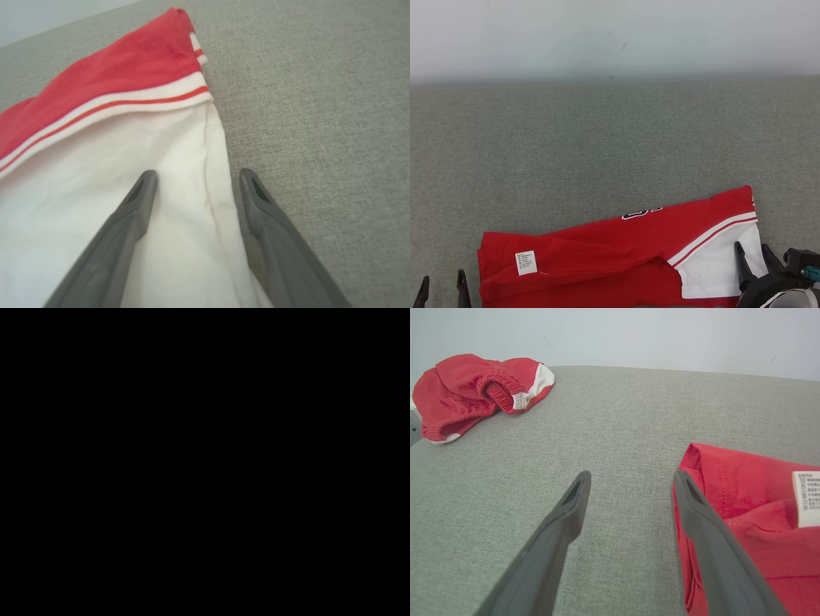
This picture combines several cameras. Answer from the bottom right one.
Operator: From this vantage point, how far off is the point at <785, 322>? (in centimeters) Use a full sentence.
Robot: In this image, the depth of the point at <785, 322> is roughly 45 cm.
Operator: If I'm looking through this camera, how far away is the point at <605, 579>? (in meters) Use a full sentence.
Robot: In this image, the depth of the point at <605, 579> is roughly 0.14 m.
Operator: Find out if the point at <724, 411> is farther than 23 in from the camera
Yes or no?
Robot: No.
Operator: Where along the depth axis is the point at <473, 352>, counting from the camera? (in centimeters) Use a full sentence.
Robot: Measured from the camera, the point at <473, 352> is 63 cm away.
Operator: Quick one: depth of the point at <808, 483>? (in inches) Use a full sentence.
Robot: Relative to the camera, the point at <808, 483> sits at a depth of 5 in.
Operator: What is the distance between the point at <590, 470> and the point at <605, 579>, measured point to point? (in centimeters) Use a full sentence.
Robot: A straight line from the point at <590, 470> to the point at <605, 579> would be 10 cm long.
